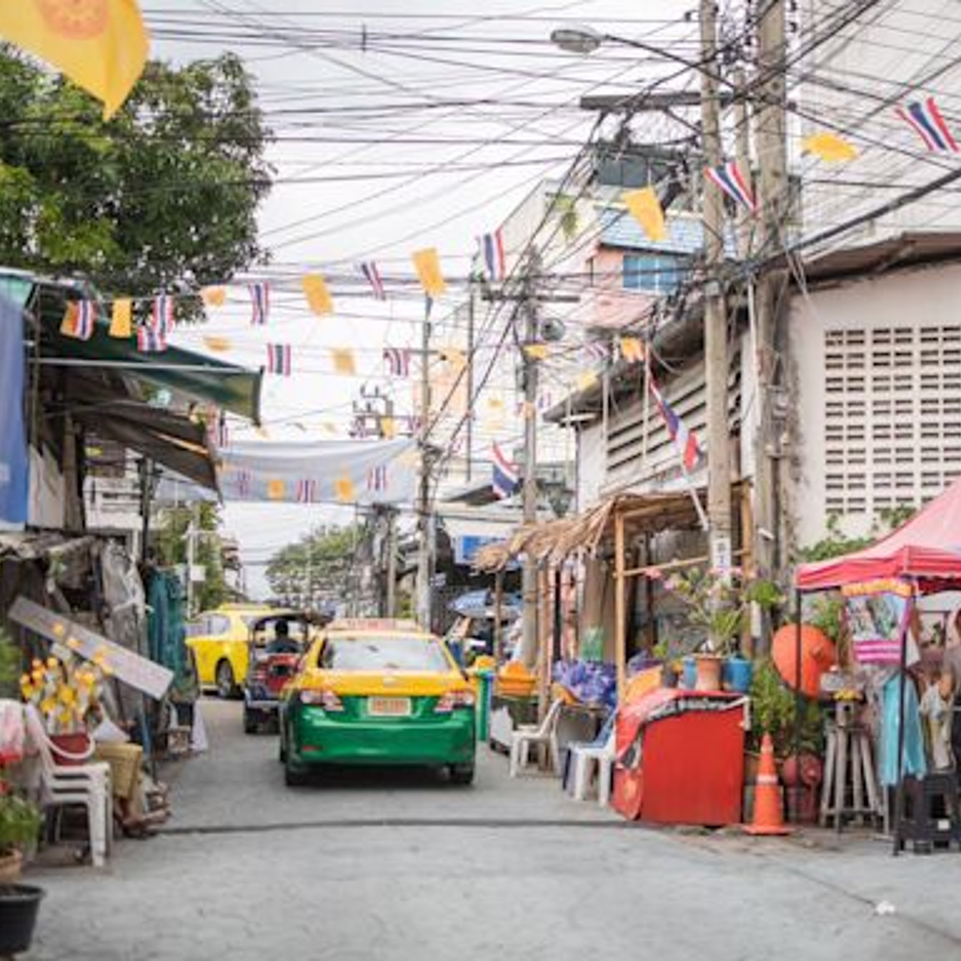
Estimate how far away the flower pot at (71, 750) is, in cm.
963.3
